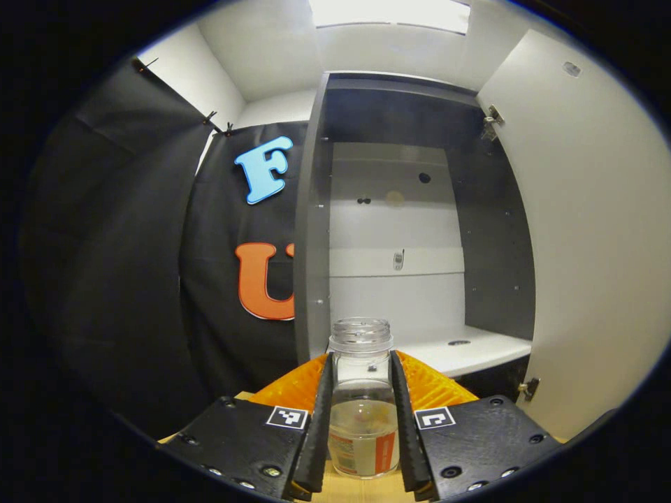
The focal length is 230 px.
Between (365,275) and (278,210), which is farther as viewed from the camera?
(278,210)

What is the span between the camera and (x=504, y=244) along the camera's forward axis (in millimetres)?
331

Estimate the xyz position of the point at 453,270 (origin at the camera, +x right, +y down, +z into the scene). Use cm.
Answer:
(28.9, 5.2, 49.5)

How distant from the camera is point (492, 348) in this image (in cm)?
25.9

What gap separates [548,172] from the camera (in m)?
0.187

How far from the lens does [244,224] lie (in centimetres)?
74.5

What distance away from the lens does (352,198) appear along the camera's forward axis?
54.4 centimetres

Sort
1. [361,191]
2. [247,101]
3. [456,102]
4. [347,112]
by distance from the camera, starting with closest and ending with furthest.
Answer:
[456,102] < [347,112] < [361,191] < [247,101]

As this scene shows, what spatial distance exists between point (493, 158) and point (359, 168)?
0.338 meters

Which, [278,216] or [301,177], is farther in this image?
[278,216]

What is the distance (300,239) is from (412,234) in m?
0.355

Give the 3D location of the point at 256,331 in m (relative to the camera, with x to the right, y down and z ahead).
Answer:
(-0.263, 0.289, 0.656)

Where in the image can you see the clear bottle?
(362, 399)

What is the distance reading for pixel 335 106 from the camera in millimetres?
387

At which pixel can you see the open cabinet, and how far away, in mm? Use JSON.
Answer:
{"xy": [407, 231], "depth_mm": 520}

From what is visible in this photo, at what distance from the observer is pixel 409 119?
1.384 feet

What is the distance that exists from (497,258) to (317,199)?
360mm

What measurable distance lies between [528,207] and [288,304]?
663 mm

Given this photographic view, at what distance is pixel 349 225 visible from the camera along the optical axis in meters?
0.533
